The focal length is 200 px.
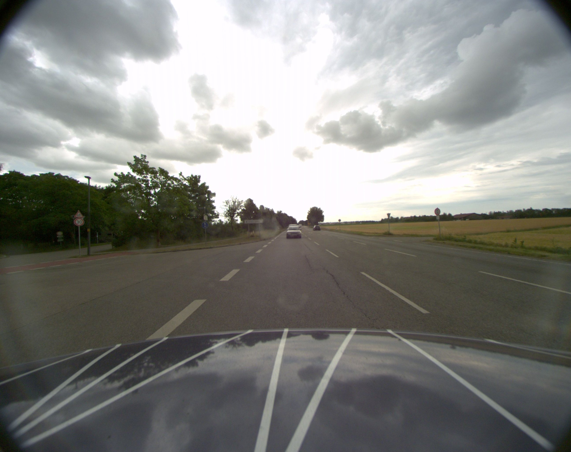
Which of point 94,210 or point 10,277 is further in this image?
point 94,210

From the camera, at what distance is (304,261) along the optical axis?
29.5ft

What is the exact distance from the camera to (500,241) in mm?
15702

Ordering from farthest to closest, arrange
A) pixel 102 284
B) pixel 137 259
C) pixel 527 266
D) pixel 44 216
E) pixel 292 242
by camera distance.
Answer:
pixel 44 216 > pixel 292 242 > pixel 137 259 > pixel 527 266 > pixel 102 284

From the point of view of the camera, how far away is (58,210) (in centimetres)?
3071

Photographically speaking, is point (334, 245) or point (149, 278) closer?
point (149, 278)

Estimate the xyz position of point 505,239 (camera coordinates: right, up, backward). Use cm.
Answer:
(1806, -94, -1653)

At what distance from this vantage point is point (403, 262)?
27.8 ft

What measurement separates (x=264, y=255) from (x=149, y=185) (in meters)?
19.4

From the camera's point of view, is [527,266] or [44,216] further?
[44,216]

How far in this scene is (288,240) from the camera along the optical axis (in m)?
21.7

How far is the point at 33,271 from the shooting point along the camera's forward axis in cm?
1005

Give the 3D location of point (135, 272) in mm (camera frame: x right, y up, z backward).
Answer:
(-6345, -1845, -8424)

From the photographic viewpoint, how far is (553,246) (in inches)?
480

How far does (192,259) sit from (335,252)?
798cm

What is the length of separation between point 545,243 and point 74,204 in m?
54.6

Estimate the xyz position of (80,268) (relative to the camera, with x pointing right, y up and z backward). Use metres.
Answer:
(-10.63, -2.05, -10.34)

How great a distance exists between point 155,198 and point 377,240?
2440 cm

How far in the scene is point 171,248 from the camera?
757 inches

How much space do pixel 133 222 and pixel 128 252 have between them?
20.4 ft

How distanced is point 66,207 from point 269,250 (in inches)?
1512

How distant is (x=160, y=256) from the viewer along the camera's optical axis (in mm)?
13726

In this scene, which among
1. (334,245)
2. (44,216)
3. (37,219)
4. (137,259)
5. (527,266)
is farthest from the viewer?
(44,216)
